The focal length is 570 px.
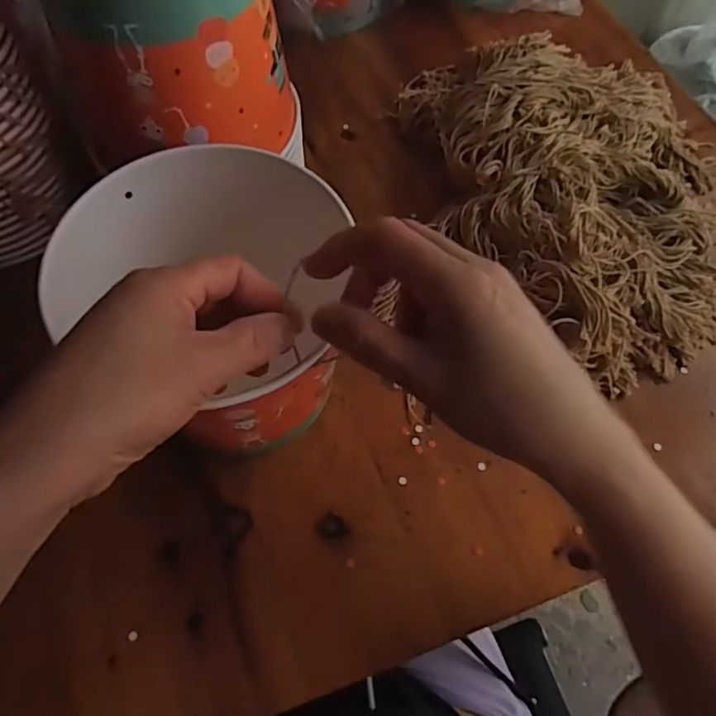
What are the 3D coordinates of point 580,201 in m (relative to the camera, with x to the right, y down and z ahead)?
(0.161, -0.113, 0.408)

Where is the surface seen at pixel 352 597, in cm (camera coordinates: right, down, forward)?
(-0.3, 14.8, 34.9)

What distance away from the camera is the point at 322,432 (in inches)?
15.55

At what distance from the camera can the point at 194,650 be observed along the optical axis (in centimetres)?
33.5

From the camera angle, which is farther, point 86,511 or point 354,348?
point 86,511

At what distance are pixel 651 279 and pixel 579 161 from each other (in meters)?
0.105

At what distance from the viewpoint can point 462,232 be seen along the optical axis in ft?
1.410

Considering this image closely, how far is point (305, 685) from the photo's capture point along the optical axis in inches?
12.90

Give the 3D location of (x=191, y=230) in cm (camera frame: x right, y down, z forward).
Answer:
(-10.7, -8.2, 36.3)

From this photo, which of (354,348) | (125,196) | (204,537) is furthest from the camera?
(204,537)

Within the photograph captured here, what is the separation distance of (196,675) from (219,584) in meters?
0.050

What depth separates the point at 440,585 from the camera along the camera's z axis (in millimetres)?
352

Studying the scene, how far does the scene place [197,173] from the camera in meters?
0.352

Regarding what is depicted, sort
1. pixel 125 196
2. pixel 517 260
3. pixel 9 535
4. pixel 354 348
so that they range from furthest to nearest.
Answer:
pixel 517 260 > pixel 125 196 > pixel 354 348 > pixel 9 535

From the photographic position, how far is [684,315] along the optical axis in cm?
41.3

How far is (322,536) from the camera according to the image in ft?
1.190

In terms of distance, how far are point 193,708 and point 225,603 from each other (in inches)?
2.21

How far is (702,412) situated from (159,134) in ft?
1.371

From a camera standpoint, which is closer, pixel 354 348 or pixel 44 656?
pixel 354 348

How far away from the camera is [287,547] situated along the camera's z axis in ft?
1.179

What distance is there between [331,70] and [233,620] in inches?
19.04

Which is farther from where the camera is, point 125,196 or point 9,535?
point 125,196

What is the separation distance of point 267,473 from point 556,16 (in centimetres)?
56.6
